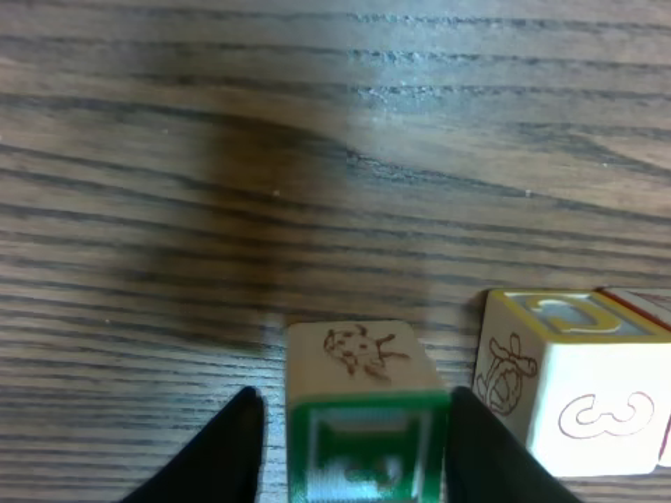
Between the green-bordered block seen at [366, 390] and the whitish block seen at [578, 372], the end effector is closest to the green-bordered block.
